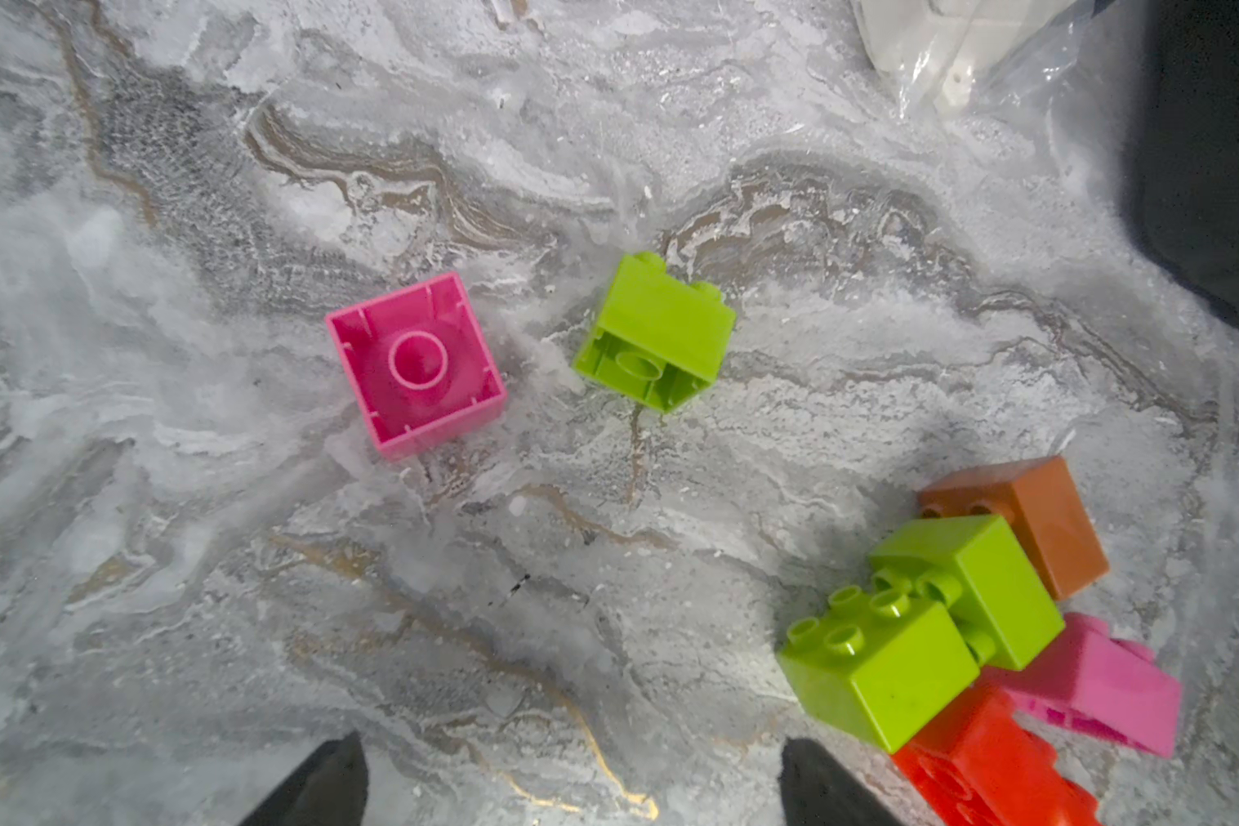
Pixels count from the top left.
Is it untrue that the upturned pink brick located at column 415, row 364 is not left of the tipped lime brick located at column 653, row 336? yes
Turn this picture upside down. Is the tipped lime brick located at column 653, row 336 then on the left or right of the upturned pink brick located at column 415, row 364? left
